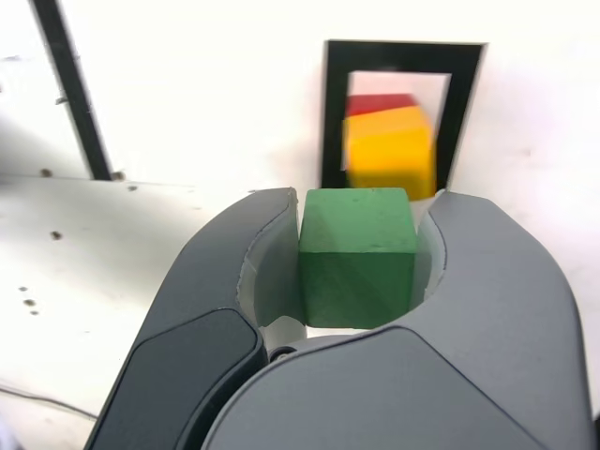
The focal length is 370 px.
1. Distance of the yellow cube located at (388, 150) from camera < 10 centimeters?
no
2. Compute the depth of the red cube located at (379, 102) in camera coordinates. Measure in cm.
22.6 centimeters
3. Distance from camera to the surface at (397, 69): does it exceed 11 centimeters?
yes
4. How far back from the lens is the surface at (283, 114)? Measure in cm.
25.7 centimeters
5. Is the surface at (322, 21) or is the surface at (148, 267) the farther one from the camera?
the surface at (148, 267)
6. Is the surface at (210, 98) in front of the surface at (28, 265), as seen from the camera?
yes
